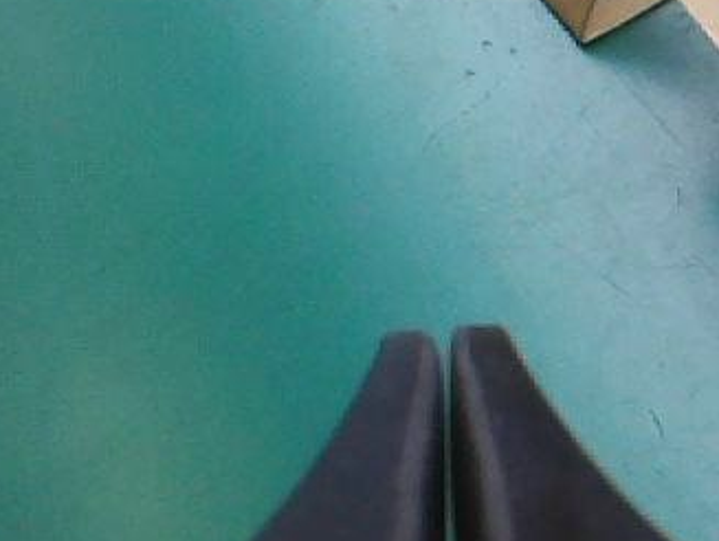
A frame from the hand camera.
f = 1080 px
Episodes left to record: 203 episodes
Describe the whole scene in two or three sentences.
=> Two dark gripper fingers, nearly touching, reach in from the bottom edge over a teal-green surface with a few dark scuffs and specks. The corner of a tan, box-like object shows at the top right, with another pale edge beside it. Most of the surface is empty.
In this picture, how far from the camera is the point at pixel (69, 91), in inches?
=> 17.4
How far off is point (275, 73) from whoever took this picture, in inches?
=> 16.1
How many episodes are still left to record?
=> 203 episodes
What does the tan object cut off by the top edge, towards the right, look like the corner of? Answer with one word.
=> Box
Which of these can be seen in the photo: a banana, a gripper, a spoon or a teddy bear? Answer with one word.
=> Gripper
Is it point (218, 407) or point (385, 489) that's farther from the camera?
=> point (218, 407)
